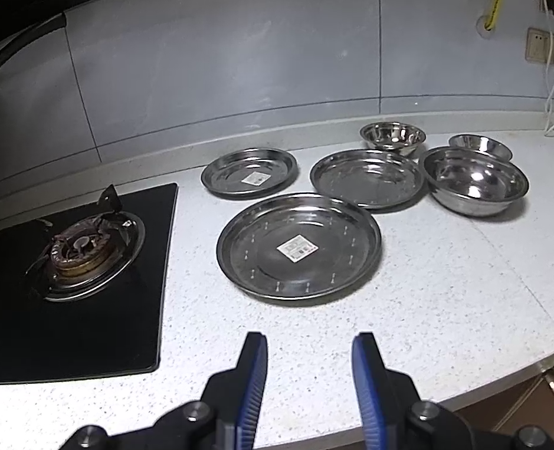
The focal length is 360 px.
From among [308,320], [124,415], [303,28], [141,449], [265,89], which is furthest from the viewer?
[265,89]

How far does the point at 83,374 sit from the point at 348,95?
0.679 metres

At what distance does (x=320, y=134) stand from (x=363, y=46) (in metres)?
0.205

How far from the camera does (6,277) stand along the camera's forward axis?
520 millimetres

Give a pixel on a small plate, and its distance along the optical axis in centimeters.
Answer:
(249, 173), 68.2 centimeters

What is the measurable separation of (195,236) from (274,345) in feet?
0.792

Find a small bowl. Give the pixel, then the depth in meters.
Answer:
(393, 137), 0.705 meters

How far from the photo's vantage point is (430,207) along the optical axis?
52.9 cm

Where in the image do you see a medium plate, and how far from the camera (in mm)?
(366, 177), 616 mm

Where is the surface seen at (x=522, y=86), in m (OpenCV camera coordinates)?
(0.616, -0.370, 0.726)

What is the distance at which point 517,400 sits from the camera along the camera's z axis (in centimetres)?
37.5

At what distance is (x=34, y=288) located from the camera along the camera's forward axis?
480 mm

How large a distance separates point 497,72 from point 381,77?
31.3 cm

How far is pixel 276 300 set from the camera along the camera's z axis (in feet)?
1.369

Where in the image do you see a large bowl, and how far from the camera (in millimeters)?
(477, 179), 552 millimeters

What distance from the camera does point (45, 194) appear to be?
71.5cm

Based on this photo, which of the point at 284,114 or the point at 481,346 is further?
the point at 284,114

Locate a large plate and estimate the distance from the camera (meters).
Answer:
(299, 248), 0.487 meters

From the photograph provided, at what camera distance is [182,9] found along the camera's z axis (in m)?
0.568

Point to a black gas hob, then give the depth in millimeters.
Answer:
(37, 279), 495 millimeters

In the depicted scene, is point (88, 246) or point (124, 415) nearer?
point (124, 415)

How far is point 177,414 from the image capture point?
7.6cm

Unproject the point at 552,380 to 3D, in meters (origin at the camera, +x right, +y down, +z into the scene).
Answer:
(0.327, 0.183, 0.312)
